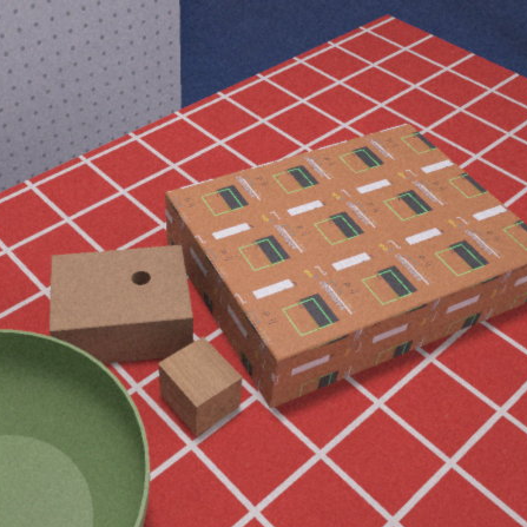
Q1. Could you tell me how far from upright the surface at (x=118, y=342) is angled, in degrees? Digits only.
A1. 0

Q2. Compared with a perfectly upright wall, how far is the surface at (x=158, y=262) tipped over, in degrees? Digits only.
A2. 90

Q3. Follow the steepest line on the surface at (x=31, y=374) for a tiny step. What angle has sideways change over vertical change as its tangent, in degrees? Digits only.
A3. 25

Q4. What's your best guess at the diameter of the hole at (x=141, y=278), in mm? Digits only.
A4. 11

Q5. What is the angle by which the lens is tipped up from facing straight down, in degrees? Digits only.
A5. 45

